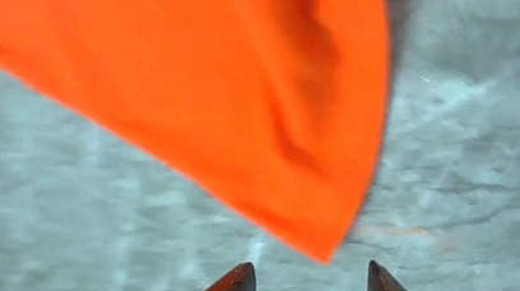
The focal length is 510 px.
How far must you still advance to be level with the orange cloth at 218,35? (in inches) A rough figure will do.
5 inches
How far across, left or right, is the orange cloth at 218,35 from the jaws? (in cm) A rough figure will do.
left by 4 centimeters
